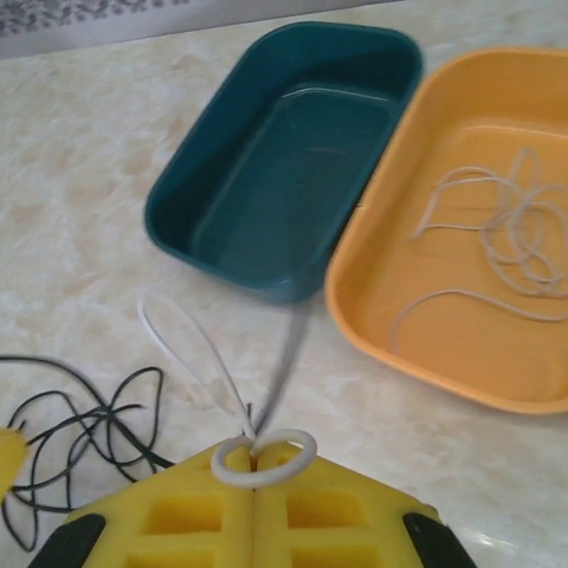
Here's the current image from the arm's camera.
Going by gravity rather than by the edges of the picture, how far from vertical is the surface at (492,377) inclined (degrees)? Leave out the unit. 90
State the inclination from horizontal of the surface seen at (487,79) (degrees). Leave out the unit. 80
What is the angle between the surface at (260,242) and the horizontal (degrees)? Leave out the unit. 0
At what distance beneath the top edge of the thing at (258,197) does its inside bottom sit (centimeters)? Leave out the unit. 6.4
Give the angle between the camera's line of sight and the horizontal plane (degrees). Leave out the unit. 61
